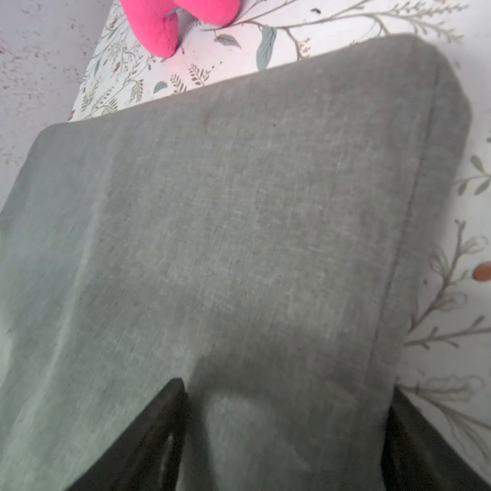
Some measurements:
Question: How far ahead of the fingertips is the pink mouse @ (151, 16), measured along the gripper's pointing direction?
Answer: About 206 mm along the axis.

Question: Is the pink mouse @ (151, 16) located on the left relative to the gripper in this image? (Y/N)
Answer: Y.

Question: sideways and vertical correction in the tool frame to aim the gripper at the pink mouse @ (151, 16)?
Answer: Move 105 mm to the left and 140 mm up.

